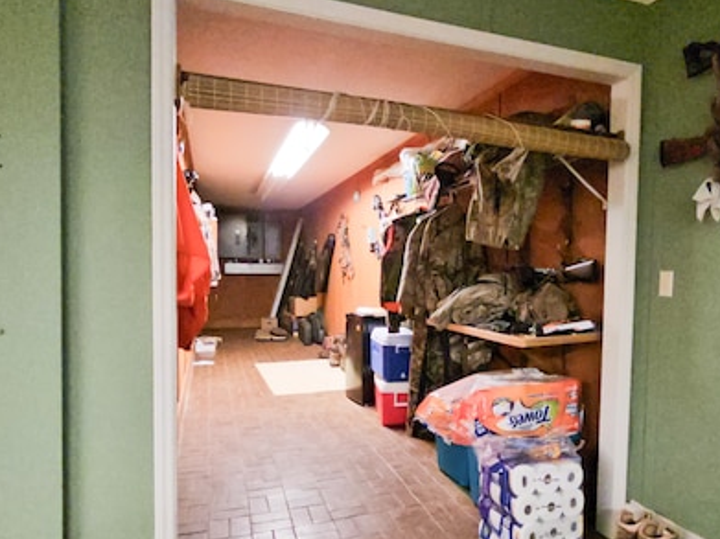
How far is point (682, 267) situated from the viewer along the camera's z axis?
194 cm

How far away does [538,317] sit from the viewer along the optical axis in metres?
2.55

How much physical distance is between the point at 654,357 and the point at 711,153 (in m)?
0.94

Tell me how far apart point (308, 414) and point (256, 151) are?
2929 mm

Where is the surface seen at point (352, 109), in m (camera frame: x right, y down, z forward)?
(-0.01, -0.60, 1.80)

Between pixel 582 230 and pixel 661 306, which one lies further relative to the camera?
pixel 582 230

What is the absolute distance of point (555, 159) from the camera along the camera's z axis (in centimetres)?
264

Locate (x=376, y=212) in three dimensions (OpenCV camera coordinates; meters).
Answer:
(0.23, -0.65, 5.48)

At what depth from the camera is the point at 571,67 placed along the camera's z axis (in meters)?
2.05

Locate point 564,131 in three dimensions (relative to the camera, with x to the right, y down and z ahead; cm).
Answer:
(92, -62, 203)

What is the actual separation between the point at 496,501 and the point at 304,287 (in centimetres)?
711

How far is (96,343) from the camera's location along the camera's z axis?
1676 millimetres

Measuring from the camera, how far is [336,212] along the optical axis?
757cm

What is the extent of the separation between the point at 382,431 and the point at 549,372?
5.20ft

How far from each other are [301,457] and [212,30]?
2.72 meters

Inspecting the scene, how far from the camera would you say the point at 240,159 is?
5.86 meters

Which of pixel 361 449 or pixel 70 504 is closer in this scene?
pixel 70 504

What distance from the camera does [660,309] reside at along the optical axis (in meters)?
2.05

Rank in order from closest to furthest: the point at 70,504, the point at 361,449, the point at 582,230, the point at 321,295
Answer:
the point at 70,504
the point at 582,230
the point at 361,449
the point at 321,295

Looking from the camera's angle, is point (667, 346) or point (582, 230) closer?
point (667, 346)

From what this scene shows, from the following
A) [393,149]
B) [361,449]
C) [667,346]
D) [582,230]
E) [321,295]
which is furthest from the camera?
[321,295]

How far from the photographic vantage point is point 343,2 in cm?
182

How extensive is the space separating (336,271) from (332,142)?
3123 mm
